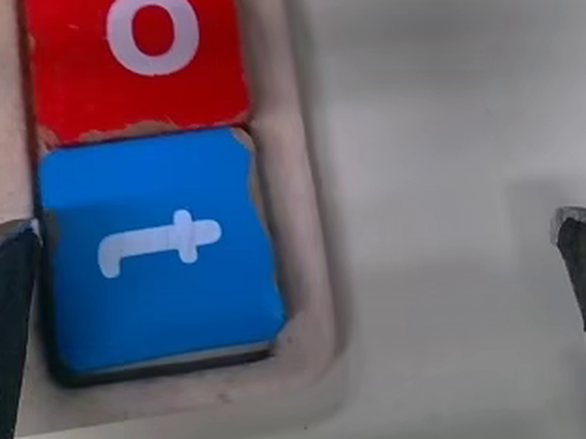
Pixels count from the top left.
<question>Depth check: is pixel <269, 346> in front of pixel <449, 121> from the camera's point of view? True or false?</question>
<answer>True.</answer>
<question>Which is closer: pixel <53, 276>, pixel <444, 222>?</question>
<answer>pixel <53, 276></answer>
<question>What distance is pixel <387, 122> from the camera at? [metres] A rough figure will do. Number only.</question>
<answer>0.14</answer>
<question>Estimate depth: pixel <417, 353>. [metres] A rough figure will do. Number only.</question>
<answer>0.13</answer>
